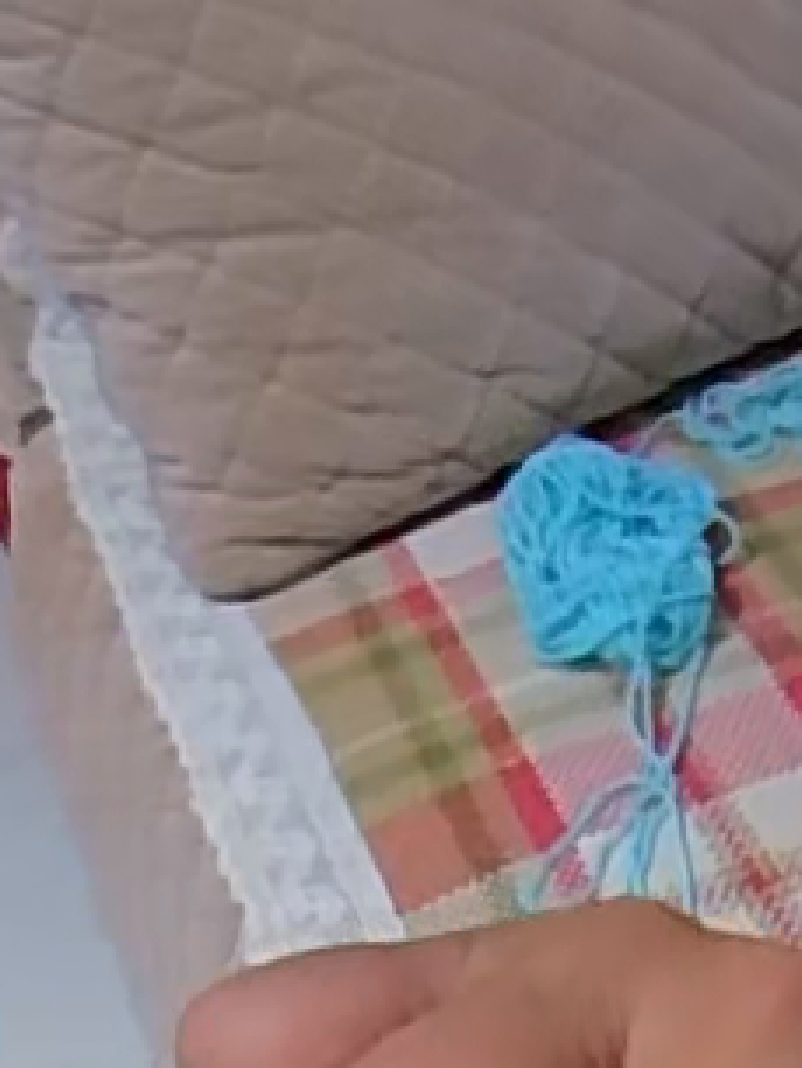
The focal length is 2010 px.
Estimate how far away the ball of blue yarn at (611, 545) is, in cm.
76.4
